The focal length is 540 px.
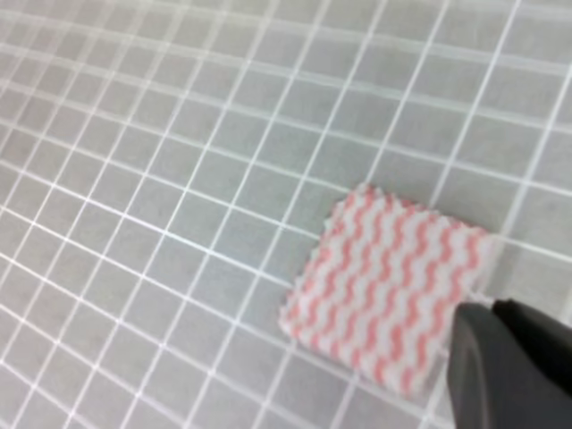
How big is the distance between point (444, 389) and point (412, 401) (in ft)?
0.066

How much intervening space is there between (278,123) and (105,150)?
0.553ft

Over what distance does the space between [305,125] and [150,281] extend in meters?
0.169

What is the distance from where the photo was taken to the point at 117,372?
411 millimetres

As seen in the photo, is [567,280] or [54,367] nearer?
[567,280]

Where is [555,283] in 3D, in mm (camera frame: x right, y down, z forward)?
(157, 30, 309)

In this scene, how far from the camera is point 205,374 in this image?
1.249ft

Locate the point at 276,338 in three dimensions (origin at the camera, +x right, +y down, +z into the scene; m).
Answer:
(0.000, 0.073, 0.367)

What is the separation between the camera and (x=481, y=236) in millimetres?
334

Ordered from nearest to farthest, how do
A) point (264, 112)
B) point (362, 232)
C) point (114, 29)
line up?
point (362, 232) < point (264, 112) < point (114, 29)

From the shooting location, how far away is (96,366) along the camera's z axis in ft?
1.376

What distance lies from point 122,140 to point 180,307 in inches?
6.72

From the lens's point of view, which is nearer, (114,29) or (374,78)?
(374,78)

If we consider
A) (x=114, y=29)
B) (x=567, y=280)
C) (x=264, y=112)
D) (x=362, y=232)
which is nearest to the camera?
(x=567, y=280)

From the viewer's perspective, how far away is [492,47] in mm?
371

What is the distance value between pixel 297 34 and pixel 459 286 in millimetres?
241

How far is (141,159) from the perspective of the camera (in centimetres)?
46.9

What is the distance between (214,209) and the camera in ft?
1.385

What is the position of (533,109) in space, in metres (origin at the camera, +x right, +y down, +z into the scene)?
(0.162, -0.076, 0.347)

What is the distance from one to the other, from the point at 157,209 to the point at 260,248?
0.336 feet

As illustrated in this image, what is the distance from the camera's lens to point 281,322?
0.370m

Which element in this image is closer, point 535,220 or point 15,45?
point 535,220

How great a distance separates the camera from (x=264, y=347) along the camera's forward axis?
1.211 ft
